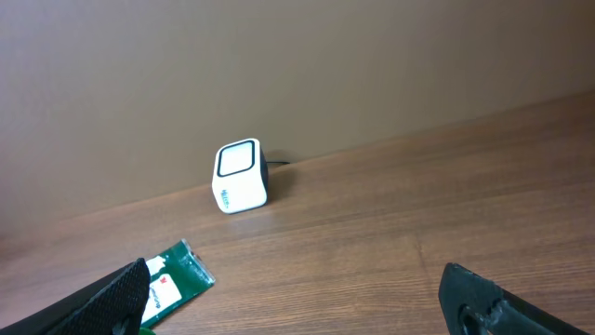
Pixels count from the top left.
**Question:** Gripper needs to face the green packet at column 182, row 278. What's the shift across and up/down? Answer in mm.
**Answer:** 151 left, then 231 down

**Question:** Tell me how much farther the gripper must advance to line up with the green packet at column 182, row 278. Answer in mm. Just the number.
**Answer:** 229

